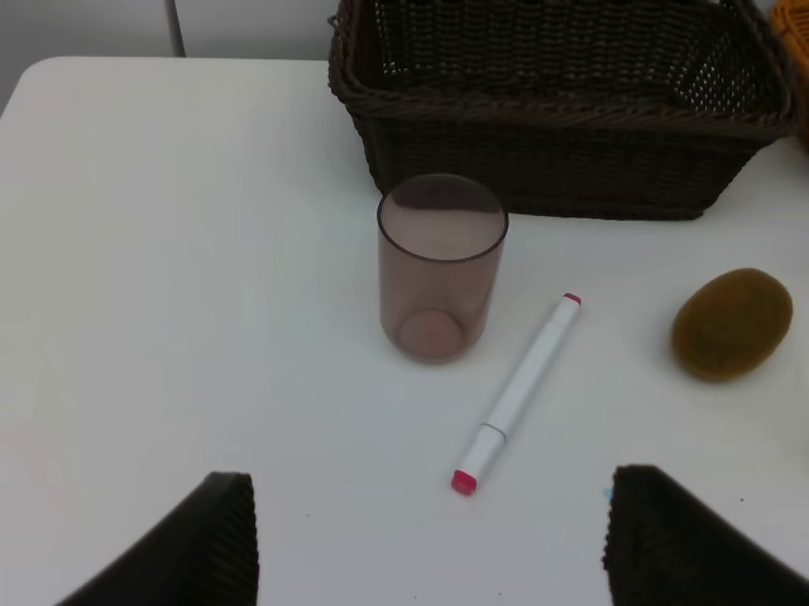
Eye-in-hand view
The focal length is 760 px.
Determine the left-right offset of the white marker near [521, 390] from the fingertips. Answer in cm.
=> 6 cm to the right or so.
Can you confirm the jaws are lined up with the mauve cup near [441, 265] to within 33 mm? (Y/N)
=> N
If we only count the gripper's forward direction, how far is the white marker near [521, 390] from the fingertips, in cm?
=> Close to 29 cm.
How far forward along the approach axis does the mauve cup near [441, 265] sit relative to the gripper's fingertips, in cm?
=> That'd be 27 cm.
